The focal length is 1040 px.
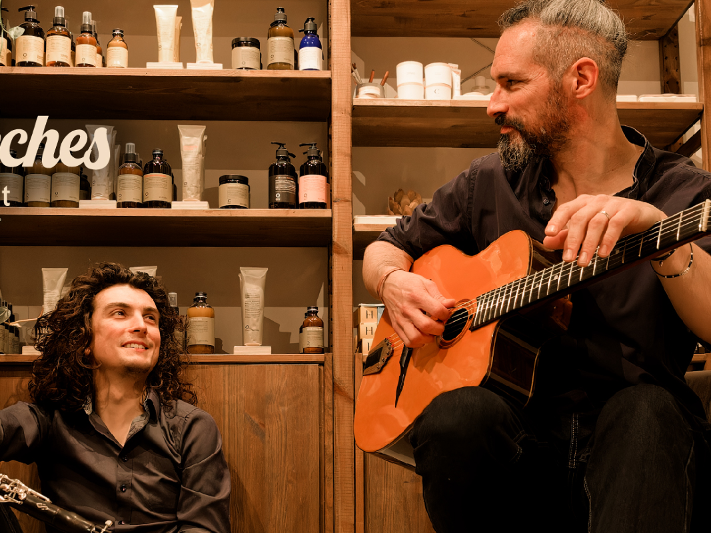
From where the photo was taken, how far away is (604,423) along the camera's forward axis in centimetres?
136

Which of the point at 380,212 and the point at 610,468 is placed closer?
the point at 610,468

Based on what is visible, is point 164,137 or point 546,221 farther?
point 164,137

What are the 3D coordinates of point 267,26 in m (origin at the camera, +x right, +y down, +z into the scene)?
(-0.29, -0.78, 3.37)

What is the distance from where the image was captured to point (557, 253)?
5.48ft

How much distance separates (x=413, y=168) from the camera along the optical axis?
3.38m

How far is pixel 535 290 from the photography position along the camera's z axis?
1.52 meters

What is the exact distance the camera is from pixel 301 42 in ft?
9.93

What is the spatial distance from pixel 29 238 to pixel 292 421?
3.36ft

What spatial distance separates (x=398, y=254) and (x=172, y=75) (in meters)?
1.24

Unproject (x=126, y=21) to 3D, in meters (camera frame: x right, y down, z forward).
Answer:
(-0.74, -0.79, 3.34)

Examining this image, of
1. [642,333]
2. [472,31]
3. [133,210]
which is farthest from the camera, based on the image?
[472,31]

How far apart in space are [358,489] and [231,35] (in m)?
1.54

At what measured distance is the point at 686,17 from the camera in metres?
3.46

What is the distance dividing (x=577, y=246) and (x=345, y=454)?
4.98 ft

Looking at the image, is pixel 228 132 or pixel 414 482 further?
pixel 228 132

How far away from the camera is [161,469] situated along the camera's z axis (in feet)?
7.85

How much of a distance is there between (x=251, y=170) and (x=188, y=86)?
1.34 ft

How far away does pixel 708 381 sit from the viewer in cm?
207

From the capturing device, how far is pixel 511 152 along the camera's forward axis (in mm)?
1849

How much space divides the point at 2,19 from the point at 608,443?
243 centimetres

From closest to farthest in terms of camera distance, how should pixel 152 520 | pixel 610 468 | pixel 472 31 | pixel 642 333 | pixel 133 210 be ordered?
1. pixel 610 468
2. pixel 642 333
3. pixel 152 520
4. pixel 133 210
5. pixel 472 31

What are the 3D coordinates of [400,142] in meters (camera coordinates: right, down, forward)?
(0.14, -0.40, 3.34)
